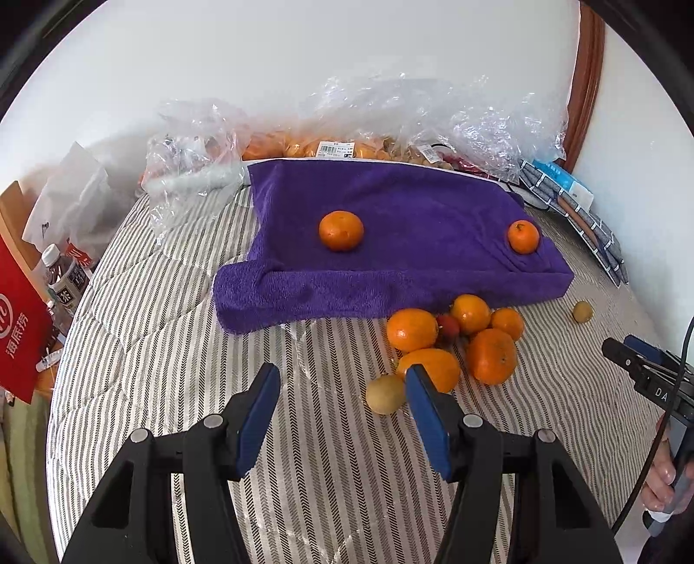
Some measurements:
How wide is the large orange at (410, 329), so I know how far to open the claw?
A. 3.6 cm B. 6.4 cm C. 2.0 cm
A
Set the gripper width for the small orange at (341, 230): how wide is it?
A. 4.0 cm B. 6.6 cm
A
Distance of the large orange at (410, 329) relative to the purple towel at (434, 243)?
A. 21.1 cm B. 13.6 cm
B
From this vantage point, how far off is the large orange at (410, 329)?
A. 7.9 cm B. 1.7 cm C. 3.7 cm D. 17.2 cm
D
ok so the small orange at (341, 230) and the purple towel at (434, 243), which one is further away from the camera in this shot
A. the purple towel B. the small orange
A
